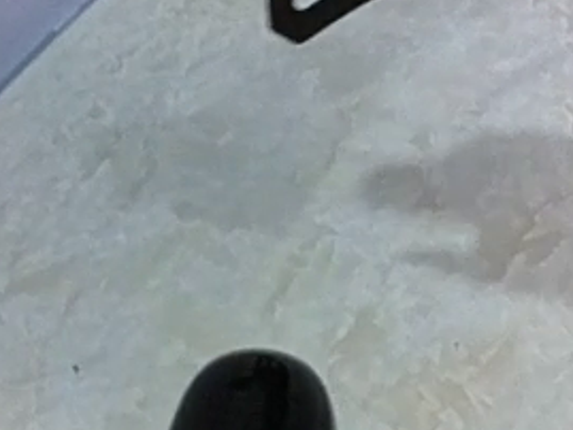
Q: Given pixel (41, 86) and pixel (305, 94), return the one farther from the camera. Tell me briefly.
A: That would be pixel (41, 86).
Q: Given pixel (369, 222) and pixel (43, 58), return the one farther from the camera. Tell me briefly.
A: That would be pixel (43, 58).
Q: Given pixel (122, 213) and pixel (154, 424), return the one farther from the camera. Tell me briefly.
A: That would be pixel (122, 213).
Q: Measure pixel (154, 424) to pixel (305, 94), straight line. Tell me briefly.
A: Around 26.1 cm.
